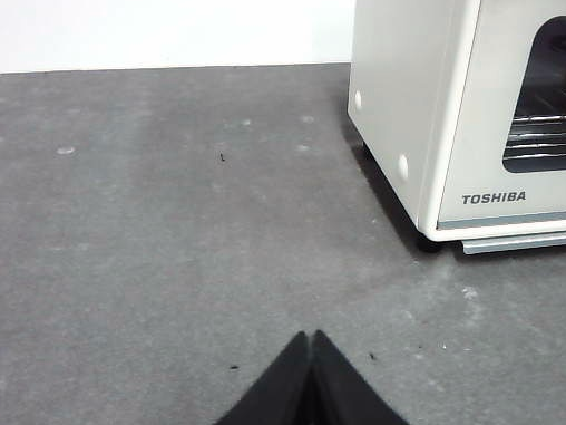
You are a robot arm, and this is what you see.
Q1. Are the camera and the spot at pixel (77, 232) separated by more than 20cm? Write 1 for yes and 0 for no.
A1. 1

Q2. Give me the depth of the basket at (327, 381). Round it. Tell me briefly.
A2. I can't spot any basket.

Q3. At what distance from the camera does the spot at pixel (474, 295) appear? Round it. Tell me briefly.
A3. From the viewpoint of this photo, the spot at pixel (474, 295) is 31cm away.

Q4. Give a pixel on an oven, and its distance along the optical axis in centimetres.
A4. (415, 77), 30cm

